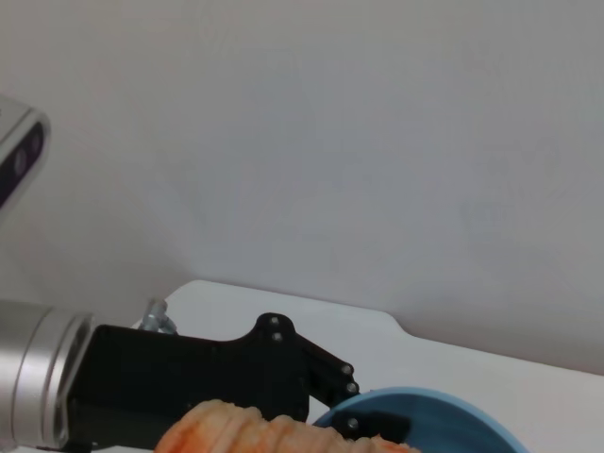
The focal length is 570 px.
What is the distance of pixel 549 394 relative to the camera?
0.41 m

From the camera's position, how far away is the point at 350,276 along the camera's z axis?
1.885 feet

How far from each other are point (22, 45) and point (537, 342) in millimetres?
646

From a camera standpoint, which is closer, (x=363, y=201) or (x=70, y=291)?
(x=363, y=201)

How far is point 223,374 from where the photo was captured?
224 millimetres

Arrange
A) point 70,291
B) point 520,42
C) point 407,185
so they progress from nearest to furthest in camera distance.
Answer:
1. point 520,42
2. point 407,185
3. point 70,291

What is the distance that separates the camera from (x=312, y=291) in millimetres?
638

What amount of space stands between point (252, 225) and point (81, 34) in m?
0.26

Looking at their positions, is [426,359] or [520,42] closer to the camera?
[520,42]

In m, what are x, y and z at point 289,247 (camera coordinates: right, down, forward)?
(-0.021, 0.021, 0.613)

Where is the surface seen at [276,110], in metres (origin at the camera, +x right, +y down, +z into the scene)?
(-0.027, -0.100, 0.489)

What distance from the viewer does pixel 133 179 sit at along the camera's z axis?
730 mm

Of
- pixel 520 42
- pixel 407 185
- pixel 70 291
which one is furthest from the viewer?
pixel 70 291

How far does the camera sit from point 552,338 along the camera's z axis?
452mm

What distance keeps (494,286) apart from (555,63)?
193 millimetres

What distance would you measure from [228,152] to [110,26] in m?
0.16

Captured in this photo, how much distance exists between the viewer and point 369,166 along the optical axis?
1.524 feet

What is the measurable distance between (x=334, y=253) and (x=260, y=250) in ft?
0.38

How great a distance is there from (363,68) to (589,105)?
15.0 cm

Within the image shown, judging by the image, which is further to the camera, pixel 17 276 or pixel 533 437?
pixel 17 276

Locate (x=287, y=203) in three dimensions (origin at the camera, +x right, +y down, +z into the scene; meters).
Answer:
(-0.021, -0.024, 0.565)

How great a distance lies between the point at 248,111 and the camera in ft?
1.68

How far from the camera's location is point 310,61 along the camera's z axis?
43.3cm
